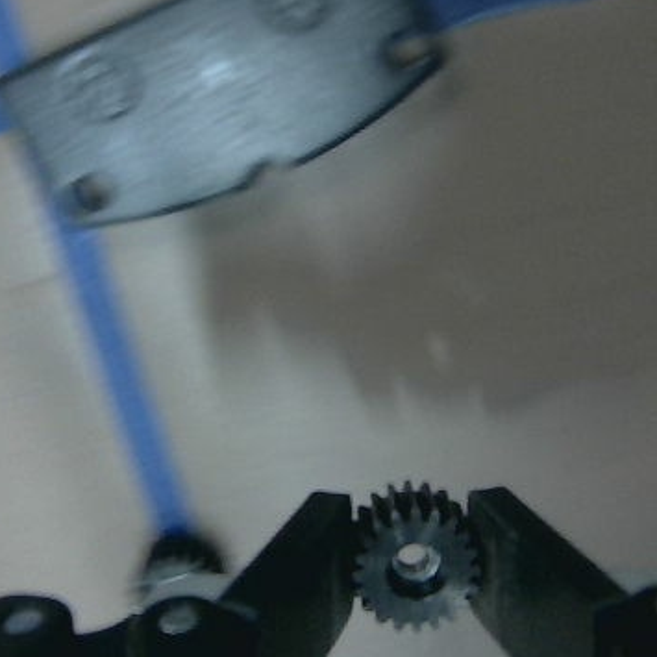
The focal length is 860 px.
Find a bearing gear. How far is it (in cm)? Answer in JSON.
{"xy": [406, 585], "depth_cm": 12.3}
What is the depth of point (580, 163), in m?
0.186
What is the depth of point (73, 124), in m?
0.179
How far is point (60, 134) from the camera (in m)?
0.179
